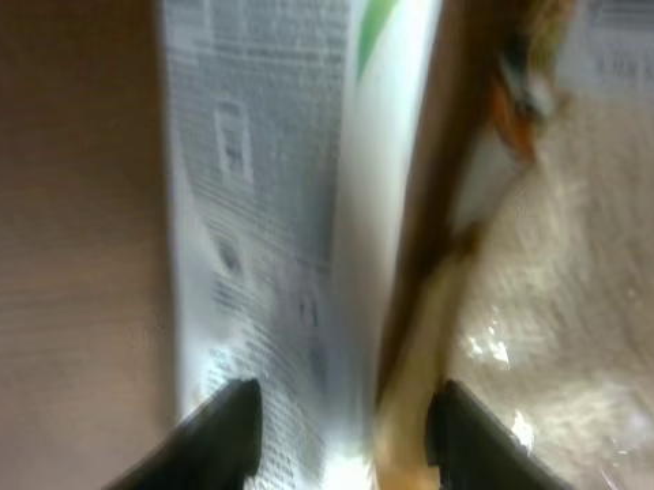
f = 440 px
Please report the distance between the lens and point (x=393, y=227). 124 mm
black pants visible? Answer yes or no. no
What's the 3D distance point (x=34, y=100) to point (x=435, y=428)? 123 mm
